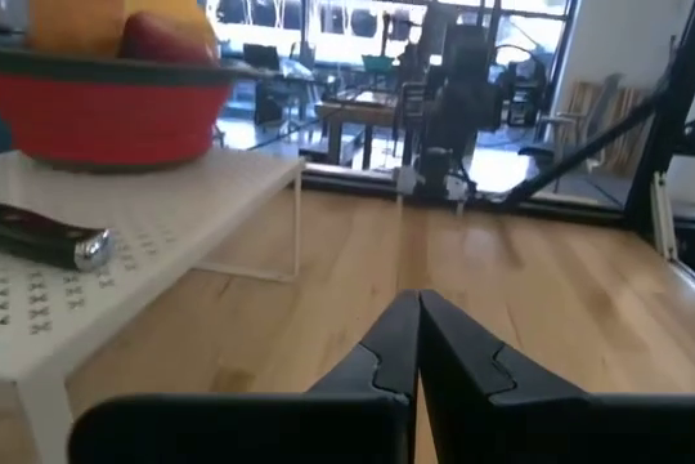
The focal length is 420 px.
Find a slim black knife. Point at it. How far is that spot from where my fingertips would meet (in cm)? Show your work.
Where the fingertips would meet: at (423, 309), depth: about 11.0 cm
Slim black knife: at (63, 245), depth: about 18.0 cm
Forward = object depth - fingertip depth = 18.0 - 11.0 = 7.0 cm
Right of the fingertips: about -15.0 cm
Down from the fingertips: about -1.5 cm
Straight-line distance = sqrt(forward^2 + right^2 + down^2) = sqrt(7.0^2 + (-15.0)^2 + (-1.5)^2) = 16.6 cm
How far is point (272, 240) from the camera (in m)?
0.552
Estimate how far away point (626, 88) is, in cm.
354.4
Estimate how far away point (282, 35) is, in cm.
348.4
